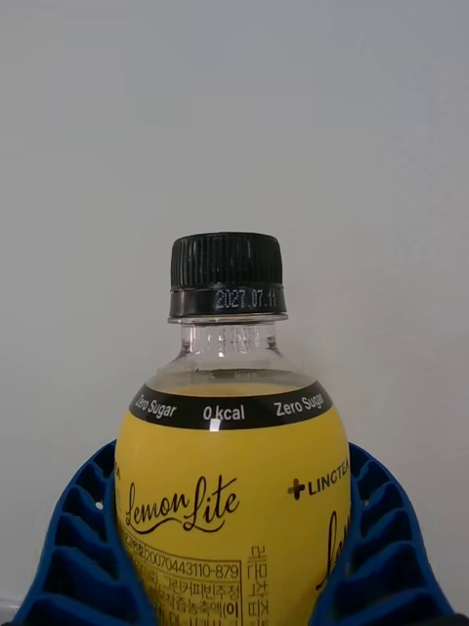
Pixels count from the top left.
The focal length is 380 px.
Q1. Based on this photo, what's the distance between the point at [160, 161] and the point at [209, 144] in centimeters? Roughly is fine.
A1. 3 centimeters

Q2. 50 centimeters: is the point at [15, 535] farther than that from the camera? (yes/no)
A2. no

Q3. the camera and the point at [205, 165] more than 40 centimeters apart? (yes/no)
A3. no

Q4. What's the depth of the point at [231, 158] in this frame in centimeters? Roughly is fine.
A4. 20 centimeters

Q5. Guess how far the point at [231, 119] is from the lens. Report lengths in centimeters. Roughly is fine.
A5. 20 centimeters

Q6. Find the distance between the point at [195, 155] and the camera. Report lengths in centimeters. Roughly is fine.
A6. 21 centimeters

